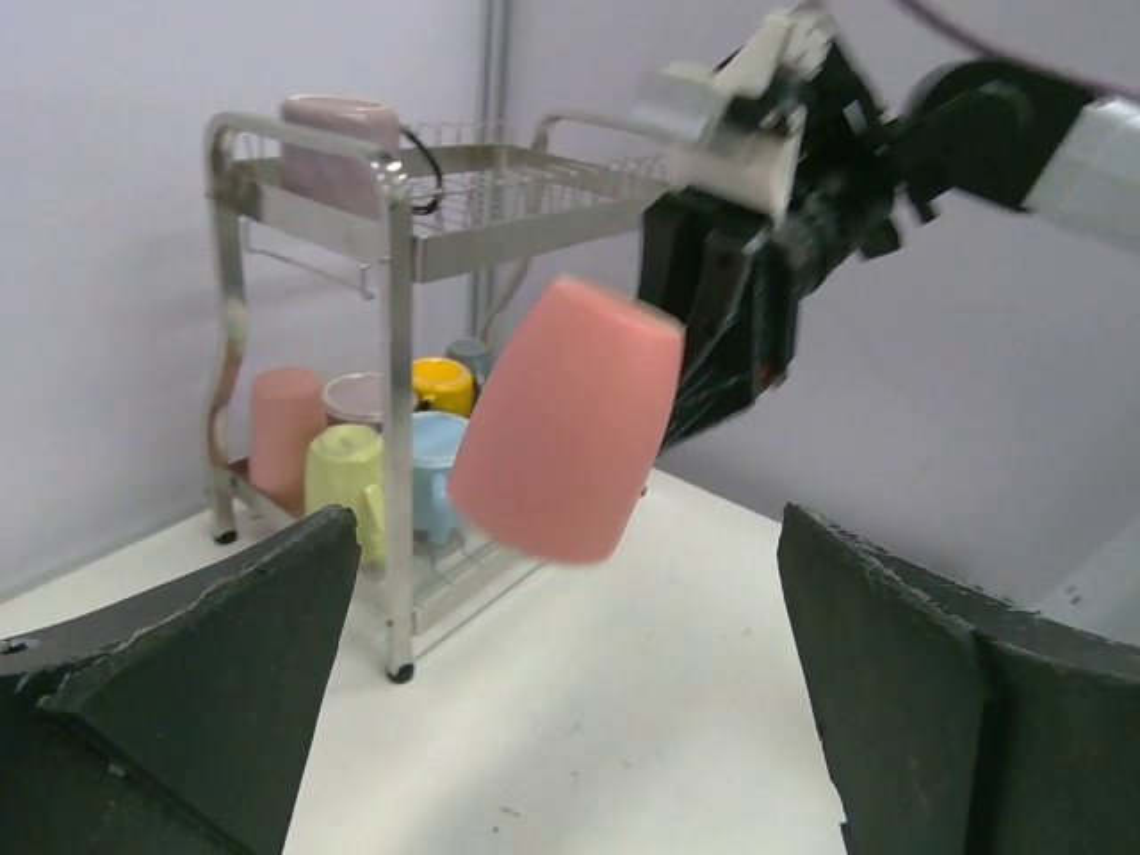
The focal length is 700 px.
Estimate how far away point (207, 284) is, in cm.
69.3
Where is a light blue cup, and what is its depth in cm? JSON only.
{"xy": [437, 431], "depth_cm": 69.0}
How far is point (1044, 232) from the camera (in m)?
0.62
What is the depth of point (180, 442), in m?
0.73
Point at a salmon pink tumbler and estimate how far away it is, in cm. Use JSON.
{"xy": [567, 426], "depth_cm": 26.4}
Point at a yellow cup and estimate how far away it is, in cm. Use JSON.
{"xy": [440, 382], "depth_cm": 77.8}
